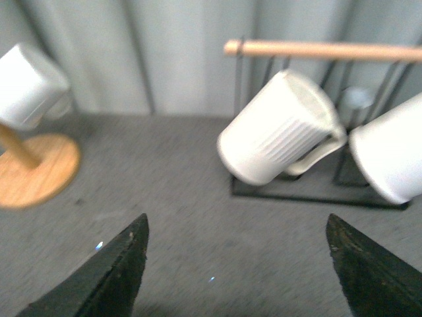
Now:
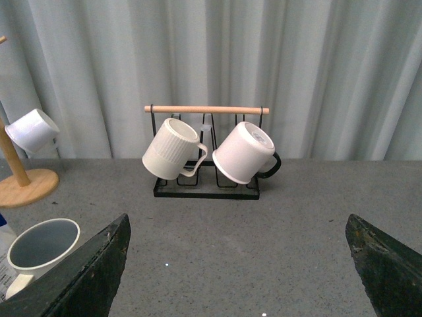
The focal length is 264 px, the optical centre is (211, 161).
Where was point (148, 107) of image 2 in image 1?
[234, 46]
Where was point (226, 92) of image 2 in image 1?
[359, 1]
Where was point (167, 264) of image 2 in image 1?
out of view
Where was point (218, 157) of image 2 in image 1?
[372, 157]
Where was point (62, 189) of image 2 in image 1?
[87, 174]
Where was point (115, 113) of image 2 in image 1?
[156, 43]
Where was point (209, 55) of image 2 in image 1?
out of view
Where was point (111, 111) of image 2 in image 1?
[148, 39]
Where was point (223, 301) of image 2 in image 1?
out of view
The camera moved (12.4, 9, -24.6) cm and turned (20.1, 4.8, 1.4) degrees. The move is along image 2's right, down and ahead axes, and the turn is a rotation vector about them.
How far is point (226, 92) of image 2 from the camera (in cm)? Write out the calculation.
Same point in image 1: (359, 1)
Lens distortion: small
Without the rotation = (359, 1) rotated by (-20.1, -4.8, -1.4) degrees = (312, 110)
Parallax in x = 312 - 226 = 86 px
Pixels from centre = 312 - 211 = 101 px
Depth = (focal length * move right - pixels from centre * move ahead) / parallax = (264 * 12.4 - 101 * (-24.6)) / 86 = (3273.6 - (-2484.6)) / 86 = 5758.2 / 86 = 67.0 cm
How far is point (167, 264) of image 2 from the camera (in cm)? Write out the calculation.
Same point in image 1: out of view, so can't triangulate
Depth ~ 41.6 cm
